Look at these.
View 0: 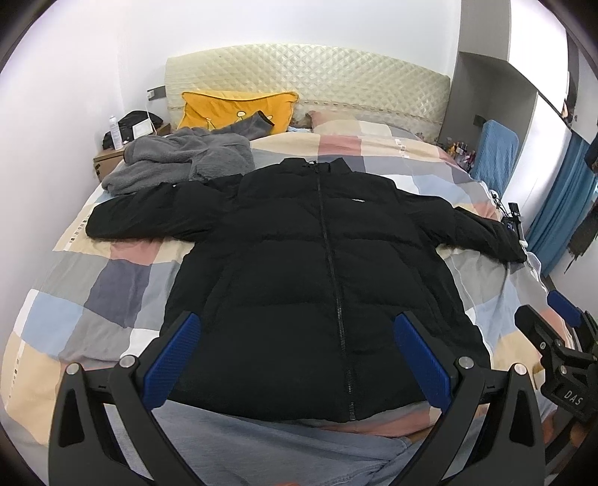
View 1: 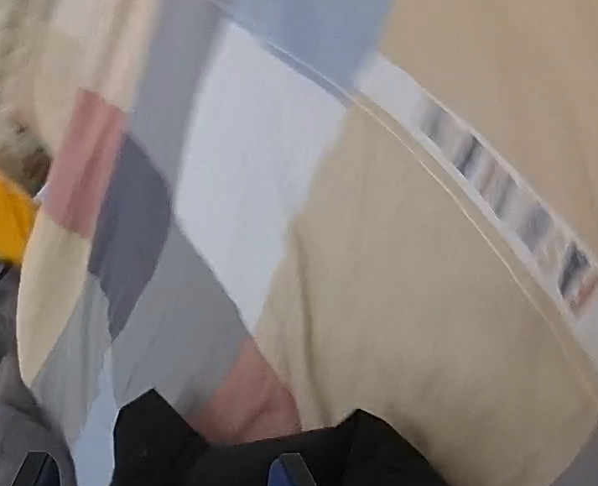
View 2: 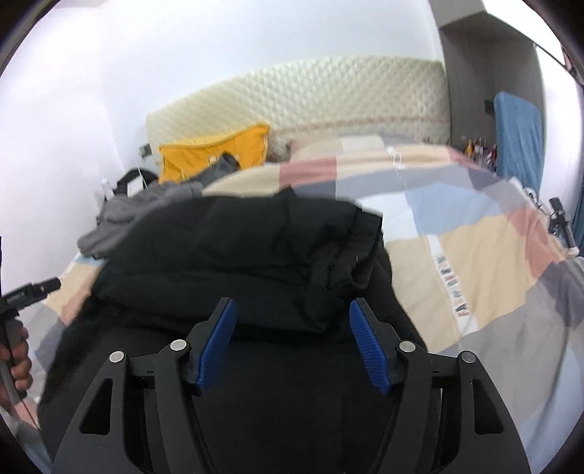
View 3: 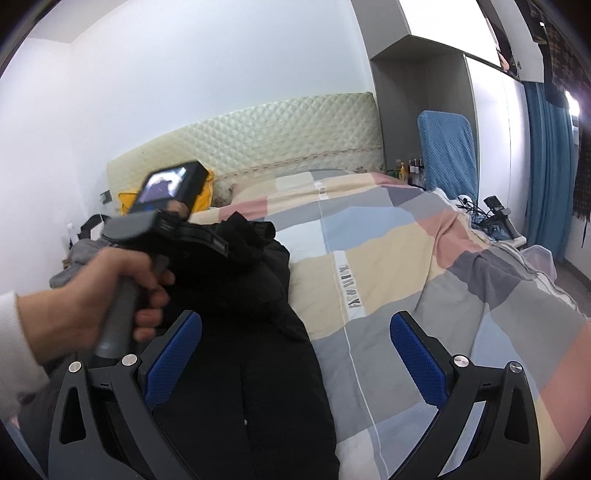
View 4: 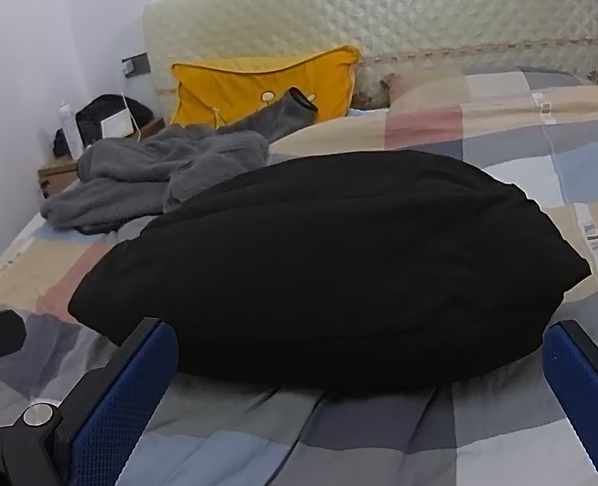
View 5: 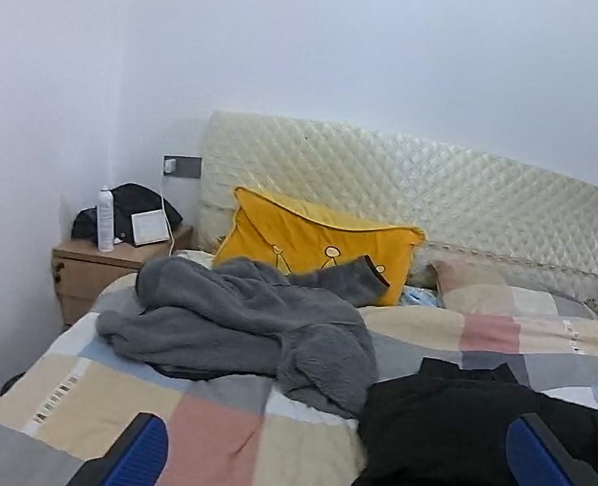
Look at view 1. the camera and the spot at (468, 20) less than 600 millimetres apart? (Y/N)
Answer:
Y.
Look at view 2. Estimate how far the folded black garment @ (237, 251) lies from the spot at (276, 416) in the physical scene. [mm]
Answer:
~159 millimetres.
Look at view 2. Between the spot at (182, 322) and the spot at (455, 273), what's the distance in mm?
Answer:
~399 millimetres.
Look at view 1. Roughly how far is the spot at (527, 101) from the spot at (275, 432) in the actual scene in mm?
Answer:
~269 millimetres.
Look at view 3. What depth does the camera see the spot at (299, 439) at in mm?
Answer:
~152 millimetres.
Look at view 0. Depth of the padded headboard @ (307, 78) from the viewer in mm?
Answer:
~1031 millimetres.
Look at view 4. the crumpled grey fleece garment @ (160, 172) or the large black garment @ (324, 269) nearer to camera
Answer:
The large black garment.
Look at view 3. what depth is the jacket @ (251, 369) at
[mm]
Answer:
~240 millimetres.
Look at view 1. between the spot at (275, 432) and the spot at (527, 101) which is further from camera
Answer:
The spot at (275, 432).
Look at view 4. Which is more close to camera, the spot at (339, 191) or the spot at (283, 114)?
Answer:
The spot at (339, 191).
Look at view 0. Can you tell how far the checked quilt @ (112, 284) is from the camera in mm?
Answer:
~400 millimetres.
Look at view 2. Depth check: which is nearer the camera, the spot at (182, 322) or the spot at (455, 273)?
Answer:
The spot at (182, 322).
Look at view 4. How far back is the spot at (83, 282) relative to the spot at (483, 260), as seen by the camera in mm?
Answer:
~132 millimetres.
